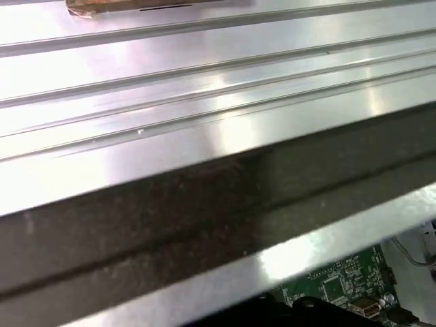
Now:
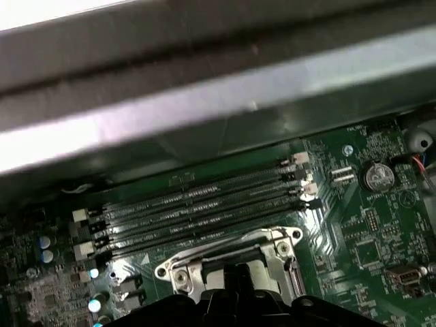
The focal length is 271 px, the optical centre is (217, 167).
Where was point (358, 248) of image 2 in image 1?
[326, 286]
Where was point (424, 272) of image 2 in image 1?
[383, 304]
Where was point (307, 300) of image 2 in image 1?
on the gripper
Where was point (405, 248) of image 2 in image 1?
[365, 281]
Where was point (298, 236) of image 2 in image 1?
hidden
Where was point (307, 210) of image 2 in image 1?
hidden
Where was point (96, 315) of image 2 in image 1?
out of view
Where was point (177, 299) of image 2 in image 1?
on the gripper
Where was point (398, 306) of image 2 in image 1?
out of view
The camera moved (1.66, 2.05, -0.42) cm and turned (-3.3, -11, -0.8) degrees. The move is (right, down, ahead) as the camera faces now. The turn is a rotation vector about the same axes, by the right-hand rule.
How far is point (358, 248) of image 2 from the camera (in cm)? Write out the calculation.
Match in image 1: (326, 286)
Lens distortion: small
With the camera's turn undone = (326, 286) rotated by (3.3, 11, 0.8) degrees = (387, 281)
Shift in y = 281 - 248 = 33 px
Pixels from centre = 281 - 167 = 114 px
Depth = (focal length * move down - pixels from centre * move ahead) / shift = (271 * 2.05 - 114 * (-0.42)) / 33 = (555.55 - (-47.88)) / 33 = 603.43 / 33 = 18.3 cm
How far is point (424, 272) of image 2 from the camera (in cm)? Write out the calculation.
Match in image 1: (383, 304)
Lens distortion: small
With the camera's turn undone = (383, 304) rotated by (3.3, 11, 0.8) degrees = (456, 307)
Shift in y = 307 - 272 = 35 px
Pixels from centre = 307 - 167 = 140 px
Depth = (focal length * move down - pixels from centre * move ahead) / shift = (271 * 2.05 - 140 * (-0.42)) / 35 = (555.55 - (-58.8)) / 35 = 614.35 / 35 = 17.6 cm
